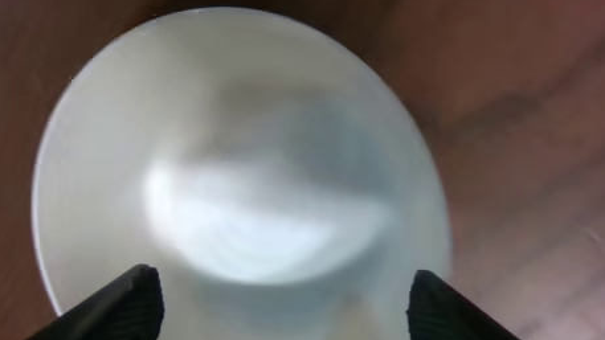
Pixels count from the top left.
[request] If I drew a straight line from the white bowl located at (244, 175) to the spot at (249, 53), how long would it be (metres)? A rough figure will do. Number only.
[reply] 0.04
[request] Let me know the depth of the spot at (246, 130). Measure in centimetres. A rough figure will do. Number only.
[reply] 14
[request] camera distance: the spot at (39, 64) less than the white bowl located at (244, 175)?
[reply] no
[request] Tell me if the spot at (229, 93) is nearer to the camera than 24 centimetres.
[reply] yes
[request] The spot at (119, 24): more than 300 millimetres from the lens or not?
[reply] no
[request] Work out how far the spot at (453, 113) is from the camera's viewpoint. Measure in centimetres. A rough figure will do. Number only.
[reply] 14
